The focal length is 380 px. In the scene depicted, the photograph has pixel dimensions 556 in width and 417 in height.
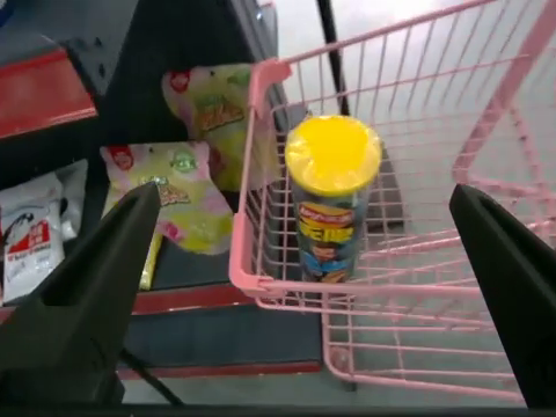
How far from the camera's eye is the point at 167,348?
98.1cm

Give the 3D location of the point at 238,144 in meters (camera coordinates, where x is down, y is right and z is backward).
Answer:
(-0.100, -0.064, -0.595)

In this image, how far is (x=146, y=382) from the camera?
3.281 ft

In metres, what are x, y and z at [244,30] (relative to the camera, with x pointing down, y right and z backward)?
(-0.258, -0.049, -0.548)

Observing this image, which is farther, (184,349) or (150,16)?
(184,349)

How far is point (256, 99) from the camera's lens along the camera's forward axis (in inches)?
18.05

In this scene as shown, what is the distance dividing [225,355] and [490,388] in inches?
24.50

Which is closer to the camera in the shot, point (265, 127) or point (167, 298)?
point (265, 127)

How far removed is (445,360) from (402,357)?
0.101 meters

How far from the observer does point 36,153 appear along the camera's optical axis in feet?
2.485

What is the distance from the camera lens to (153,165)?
0.499m

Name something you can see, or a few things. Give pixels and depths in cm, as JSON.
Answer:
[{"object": "can", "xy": [333, 209], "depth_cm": 28.2}]

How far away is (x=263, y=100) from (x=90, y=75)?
276 mm

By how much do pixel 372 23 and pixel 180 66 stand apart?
1230 mm

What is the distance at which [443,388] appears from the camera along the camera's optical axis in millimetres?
782

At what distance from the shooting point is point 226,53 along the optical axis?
567mm

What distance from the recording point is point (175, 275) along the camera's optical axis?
0.609 meters

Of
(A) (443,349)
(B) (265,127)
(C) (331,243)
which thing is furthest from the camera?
(A) (443,349)
